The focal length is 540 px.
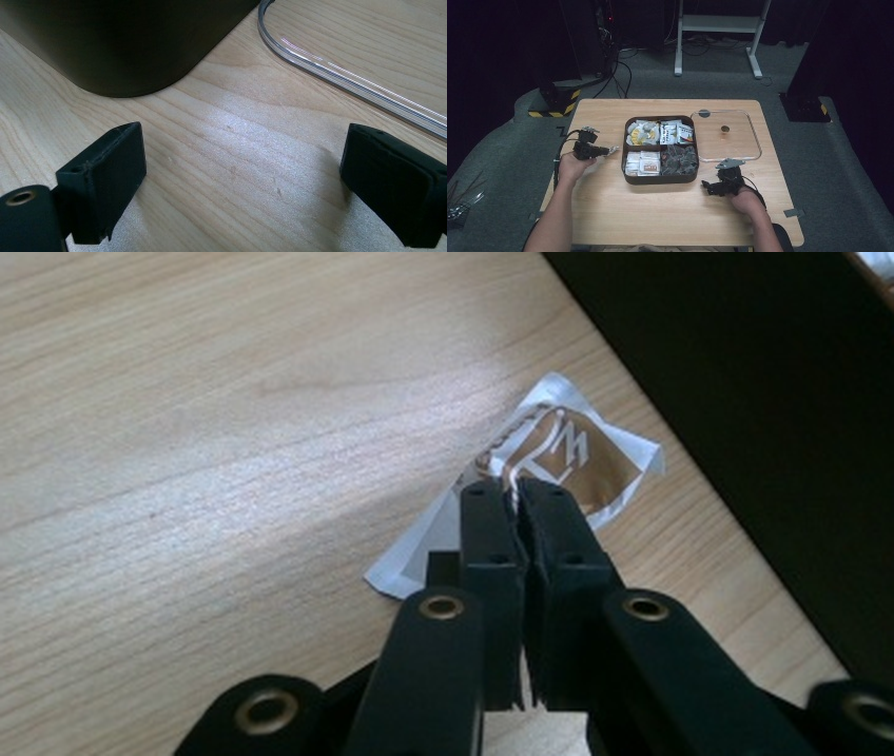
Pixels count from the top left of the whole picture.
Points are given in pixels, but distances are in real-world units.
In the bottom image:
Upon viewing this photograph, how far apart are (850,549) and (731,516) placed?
0.098 feet

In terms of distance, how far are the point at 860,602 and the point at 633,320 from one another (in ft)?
0.280

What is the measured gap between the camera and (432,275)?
0.147m

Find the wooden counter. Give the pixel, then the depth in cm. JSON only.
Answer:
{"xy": [158, 382], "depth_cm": 12.7}

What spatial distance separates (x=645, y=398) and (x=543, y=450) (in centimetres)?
5.0

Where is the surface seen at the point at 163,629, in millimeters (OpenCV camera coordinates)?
(-59, 26, 113)

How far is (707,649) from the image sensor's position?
0.202 ft

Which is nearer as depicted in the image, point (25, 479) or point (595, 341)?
point (25, 479)

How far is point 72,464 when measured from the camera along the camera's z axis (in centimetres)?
11.9

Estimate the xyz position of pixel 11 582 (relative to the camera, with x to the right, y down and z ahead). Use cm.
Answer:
(-9.0, 1.6, 11.1)

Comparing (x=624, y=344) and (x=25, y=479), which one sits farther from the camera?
(x=624, y=344)

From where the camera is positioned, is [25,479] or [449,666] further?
[25,479]

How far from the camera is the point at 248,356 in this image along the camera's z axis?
0.132m

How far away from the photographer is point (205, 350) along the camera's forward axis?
13.1 cm

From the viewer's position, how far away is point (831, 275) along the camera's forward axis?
0.296ft

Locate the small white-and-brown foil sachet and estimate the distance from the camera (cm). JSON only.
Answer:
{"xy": [559, 450], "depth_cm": 11.6}

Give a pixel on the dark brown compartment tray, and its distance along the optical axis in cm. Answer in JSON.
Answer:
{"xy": [750, 356], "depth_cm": 11.2}

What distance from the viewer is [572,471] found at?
11.7 cm

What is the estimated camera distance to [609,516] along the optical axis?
125mm

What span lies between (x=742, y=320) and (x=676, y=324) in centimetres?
1.8
